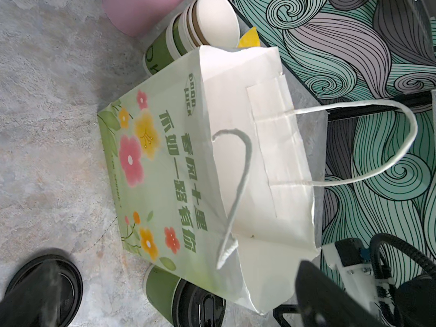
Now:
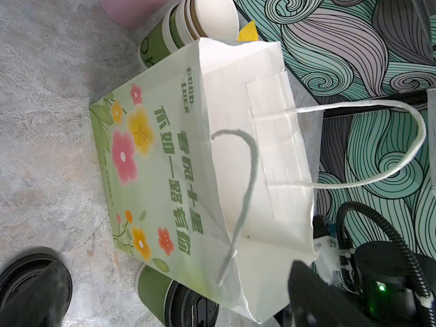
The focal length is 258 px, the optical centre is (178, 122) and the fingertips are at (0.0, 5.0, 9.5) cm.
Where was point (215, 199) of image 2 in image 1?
[217, 196]
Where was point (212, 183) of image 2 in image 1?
[214, 181]
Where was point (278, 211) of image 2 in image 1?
[280, 209]
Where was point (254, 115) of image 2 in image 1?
[255, 117]
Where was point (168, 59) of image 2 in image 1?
[171, 66]
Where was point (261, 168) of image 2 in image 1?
[261, 167]
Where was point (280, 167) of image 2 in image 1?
[281, 167]
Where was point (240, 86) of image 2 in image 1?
[240, 90]
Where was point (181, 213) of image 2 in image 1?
[186, 212]
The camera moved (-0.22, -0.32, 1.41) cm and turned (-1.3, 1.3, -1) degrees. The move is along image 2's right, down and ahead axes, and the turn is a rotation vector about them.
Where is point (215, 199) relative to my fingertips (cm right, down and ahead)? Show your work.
Match in image 1: (217, 196)
Lens distortion: small
Corrected for the turn = (217, 196) rotated by (1.3, -1.3, 1) degrees = (210, 190)
Parallax in y = 190 − 199 = -9 px, too small to triangulate
Estimated depth ≈ 19.1 cm
Right of the camera ≈ 2.7 cm
Down from the camera ≈ 5.3 cm
From the fingertips = (right, down, depth) − fingertips = (2.7, 5.3, 19.1) − (0.0, 5.0, 9.5) = (2.7, 0.3, 9.6) cm
Would the fingertips close on that exact spot? no
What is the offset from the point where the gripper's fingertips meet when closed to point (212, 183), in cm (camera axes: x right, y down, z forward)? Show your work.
Match in image 1: (214, 181)
Lens distortion: small
Corrected for the turn = (214, 181) rotated by (1.3, -1.3, 1) degrees = (207, 175)
Parallax in y = 175 − 183 = -8 px, too small to triangulate
Estimated depth ≈ 19.1 cm
Right of the camera ≈ 2.5 cm
Down from the camera ≈ 4.2 cm
From the fingertips = (right, down, depth) − fingertips = (2.5, 4.2, 19.1) − (0.0, 5.0, 9.5) = (2.5, -0.8, 9.6) cm
Would the fingertips close on that exact spot? no
